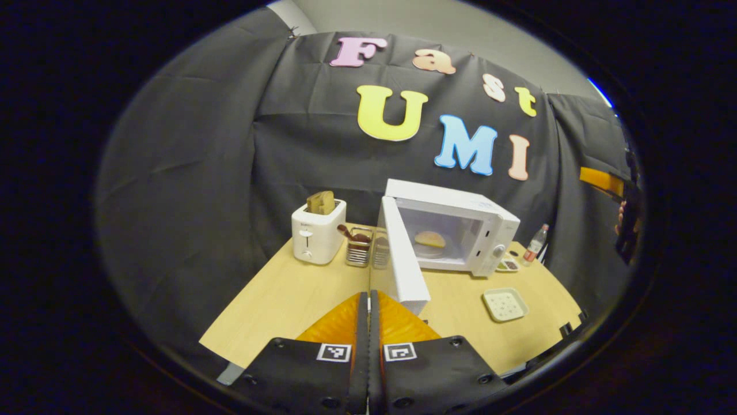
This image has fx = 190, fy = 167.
Where in the image do you see a wooden table, and how far from the camera (in cm)?
Answer: x=276, y=305, 35.8 centimetres
Please tell me the depth of pixel x=474, y=291 as seen from the camera.
Answer: 47.9 centimetres
Along the camera's viewing axis, how much farther is pixel x=513, y=181 than the food at x=430, y=239?
Answer: 19.6 centimetres
Locate the microwave oven and estimate the distance from the camera (cm).
Answer: x=455, y=230, 69.5 centimetres
